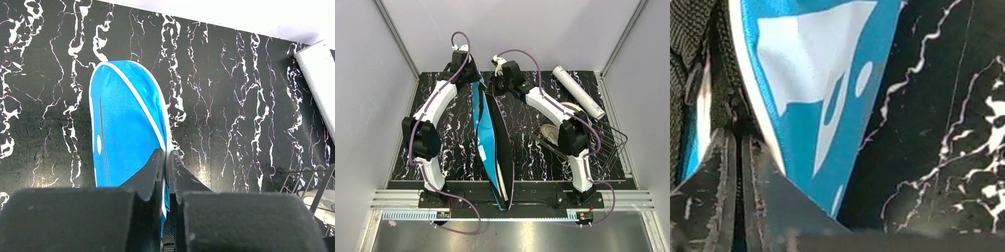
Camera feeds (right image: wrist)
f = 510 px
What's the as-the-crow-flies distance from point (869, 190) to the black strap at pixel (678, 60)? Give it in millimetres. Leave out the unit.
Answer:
230
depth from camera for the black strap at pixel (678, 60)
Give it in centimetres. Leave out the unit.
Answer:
12.9
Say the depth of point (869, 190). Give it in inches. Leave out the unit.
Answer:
13.5
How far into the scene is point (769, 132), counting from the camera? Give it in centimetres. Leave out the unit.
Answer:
13.3
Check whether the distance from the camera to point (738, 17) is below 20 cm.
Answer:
yep
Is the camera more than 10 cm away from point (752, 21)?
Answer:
yep
